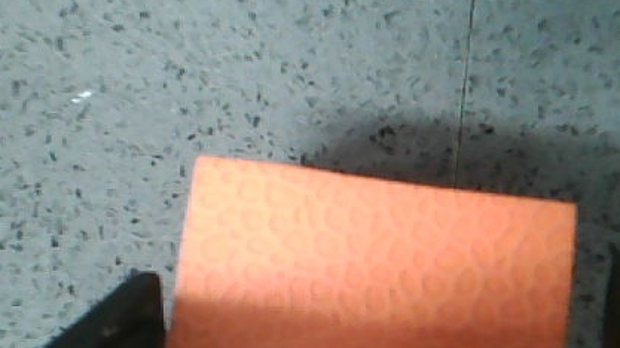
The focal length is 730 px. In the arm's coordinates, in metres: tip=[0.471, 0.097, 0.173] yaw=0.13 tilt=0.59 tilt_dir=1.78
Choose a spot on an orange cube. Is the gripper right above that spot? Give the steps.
Orange cube: at (366, 332)
Spot straight below the gripper: (391, 319)
Gap right in the picture ≈ -0.004 m
Gap up in the picture ≈ -0.001 m
Picture right, in the arm's axes = (cos(yaw), sin(yaw)) = (cos(0.13), sin(0.13)) = (0.992, 0.130)
Picture up, in the arm's axes = (-sin(yaw), cos(yaw)) = (-0.130, 0.992)
Move = gap right · picture right + gap up · picture up = -0.004 · (0.992, 0.130) + (-0.001) · (-0.130, 0.992) = (-0.004, -0.002) m
New position = tip + move = (0.471, 0.097) + (-0.004, -0.002) = (0.467, 0.095) m
Distance to move = √((-0.004)² + (-0.002)²) = 0.004 m
Lined up (within 0.02 m)? 0.004 < 0.02, so yes
